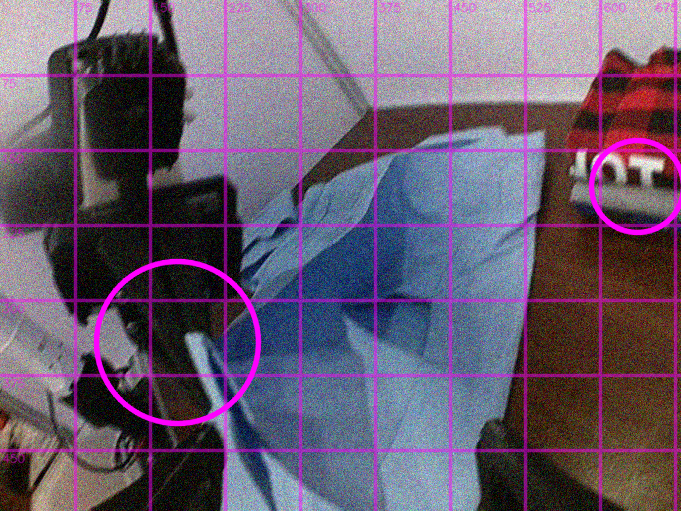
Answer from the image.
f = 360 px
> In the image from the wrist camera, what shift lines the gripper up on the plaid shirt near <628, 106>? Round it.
Right 26cm / up 11cm.
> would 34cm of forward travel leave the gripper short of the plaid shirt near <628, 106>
No.
